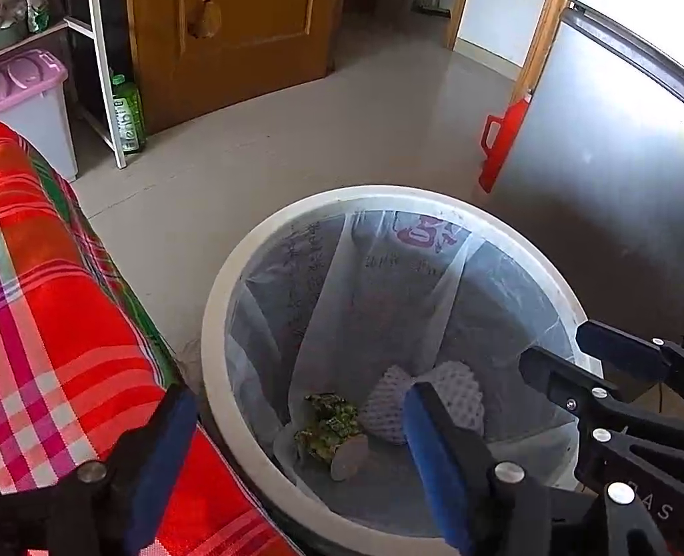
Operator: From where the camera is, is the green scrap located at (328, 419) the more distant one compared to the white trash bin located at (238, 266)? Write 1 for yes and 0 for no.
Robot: 1
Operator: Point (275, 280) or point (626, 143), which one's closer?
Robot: point (275, 280)
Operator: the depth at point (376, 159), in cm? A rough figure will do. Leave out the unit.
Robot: 116
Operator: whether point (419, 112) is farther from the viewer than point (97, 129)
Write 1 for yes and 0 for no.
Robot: 1
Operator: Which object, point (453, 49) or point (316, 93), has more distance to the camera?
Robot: point (453, 49)
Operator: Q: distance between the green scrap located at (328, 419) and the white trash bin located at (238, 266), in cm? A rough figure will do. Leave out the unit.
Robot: 19
